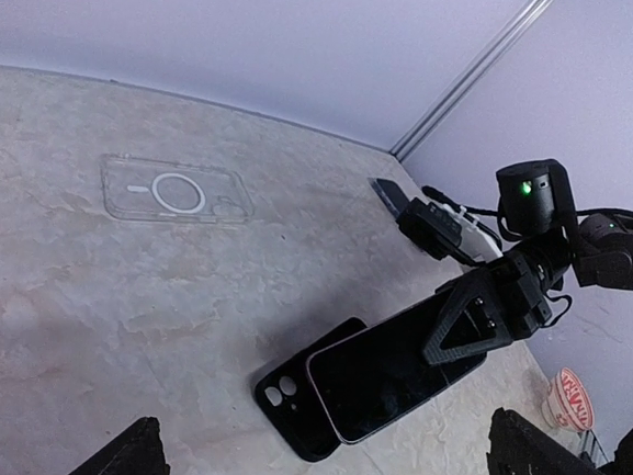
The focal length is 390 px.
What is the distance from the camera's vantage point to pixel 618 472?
0.36 metres

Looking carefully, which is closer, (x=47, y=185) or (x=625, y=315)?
(x=47, y=185)

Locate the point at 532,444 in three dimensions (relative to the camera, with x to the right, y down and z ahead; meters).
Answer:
(0.049, 0.047, 0.070)

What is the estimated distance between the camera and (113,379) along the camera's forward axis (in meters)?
0.21

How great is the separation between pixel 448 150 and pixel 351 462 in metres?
0.73

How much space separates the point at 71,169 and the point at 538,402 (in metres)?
0.69

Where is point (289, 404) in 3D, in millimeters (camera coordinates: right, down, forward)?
(-21, 124, 271)

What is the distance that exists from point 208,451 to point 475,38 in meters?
0.83

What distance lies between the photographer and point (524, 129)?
70.5 centimetres

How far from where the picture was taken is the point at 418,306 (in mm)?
288

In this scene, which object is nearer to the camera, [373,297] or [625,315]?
[373,297]

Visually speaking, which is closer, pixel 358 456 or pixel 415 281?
pixel 358 456

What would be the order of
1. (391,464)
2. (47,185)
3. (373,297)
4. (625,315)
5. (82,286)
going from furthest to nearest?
(625,315) → (373,297) → (391,464) → (47,185) → (82,286)

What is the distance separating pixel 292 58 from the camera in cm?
55.2

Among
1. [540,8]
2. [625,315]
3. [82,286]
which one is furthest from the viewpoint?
[540,8]

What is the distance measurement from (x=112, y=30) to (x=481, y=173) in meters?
0.73

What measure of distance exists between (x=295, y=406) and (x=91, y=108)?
358 mm

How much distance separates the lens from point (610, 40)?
1.808 ft

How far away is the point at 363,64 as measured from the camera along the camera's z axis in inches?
24.68

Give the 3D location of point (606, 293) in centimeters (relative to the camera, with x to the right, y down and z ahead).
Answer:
(55.0, 10.2, 58.9)

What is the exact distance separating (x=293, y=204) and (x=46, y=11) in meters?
0.38

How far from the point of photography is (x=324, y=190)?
0.53 meters

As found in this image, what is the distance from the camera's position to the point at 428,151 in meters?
0.87
